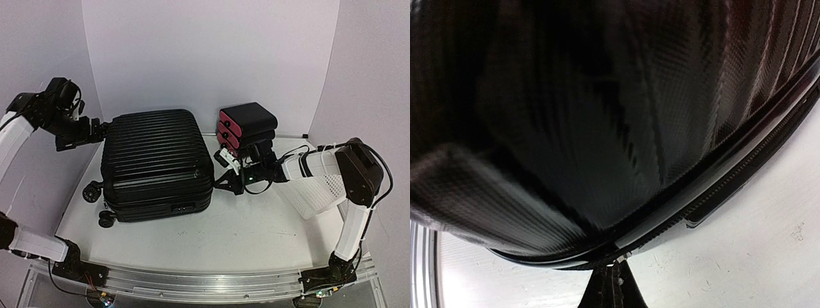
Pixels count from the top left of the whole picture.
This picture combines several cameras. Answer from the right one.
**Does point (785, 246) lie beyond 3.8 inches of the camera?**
Yep

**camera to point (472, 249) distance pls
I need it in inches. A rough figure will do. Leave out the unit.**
9

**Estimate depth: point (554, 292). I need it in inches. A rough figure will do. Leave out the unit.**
7

